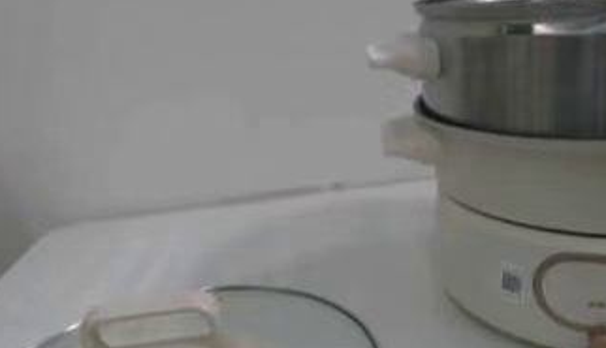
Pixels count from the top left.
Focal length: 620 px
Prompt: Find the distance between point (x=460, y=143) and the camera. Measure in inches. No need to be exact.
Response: Somewhere near 15 inches.

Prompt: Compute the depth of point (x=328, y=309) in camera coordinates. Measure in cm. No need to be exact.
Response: About 48 centimeters from the camera.

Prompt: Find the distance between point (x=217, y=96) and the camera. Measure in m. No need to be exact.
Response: Estimated at 0.74 meters.

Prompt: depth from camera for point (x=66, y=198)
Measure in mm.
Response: Looks like 778 millimeters.

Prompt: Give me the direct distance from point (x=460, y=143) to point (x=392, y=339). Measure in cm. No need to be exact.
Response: Looks like 15 centimeters.

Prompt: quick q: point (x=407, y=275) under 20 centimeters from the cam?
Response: No

